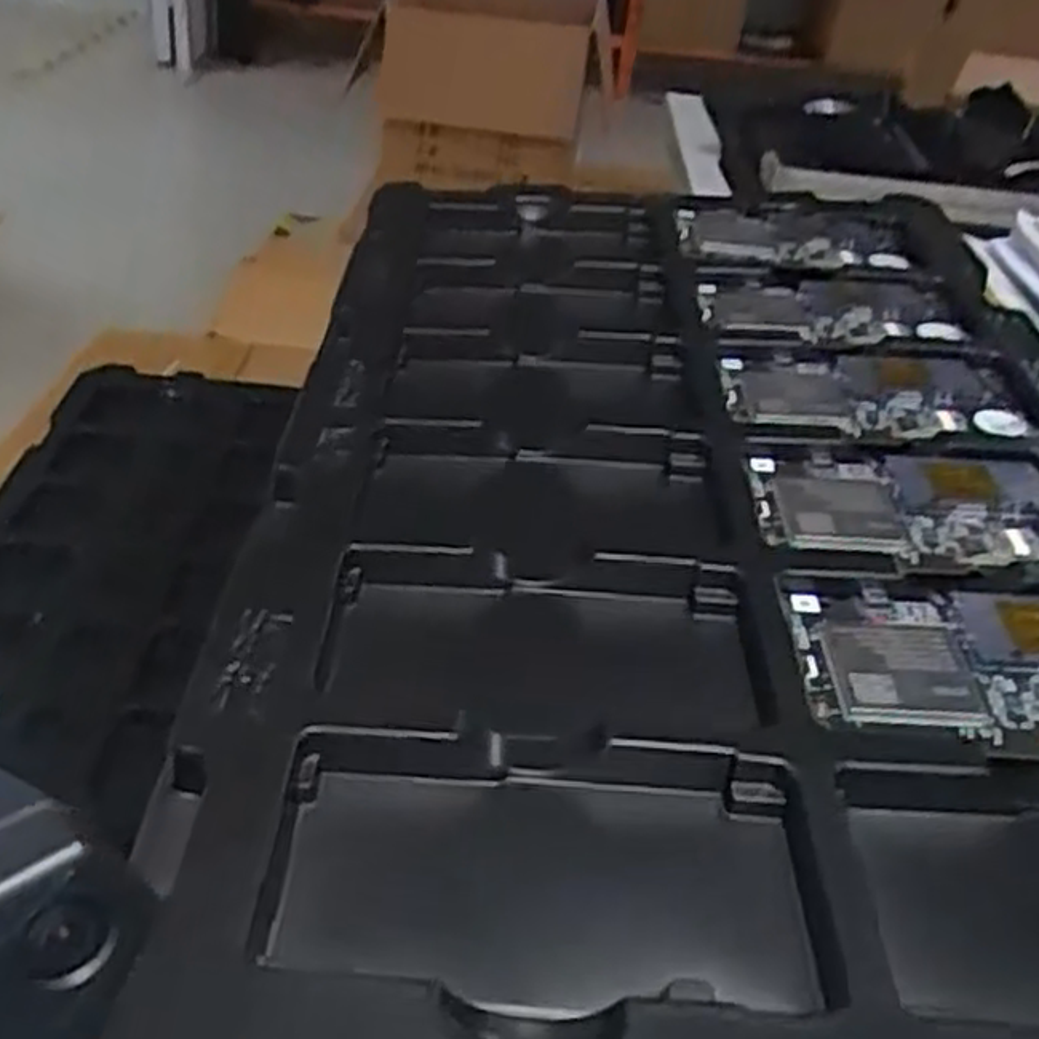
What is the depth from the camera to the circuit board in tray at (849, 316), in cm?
54.2
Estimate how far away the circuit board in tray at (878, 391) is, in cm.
47.1
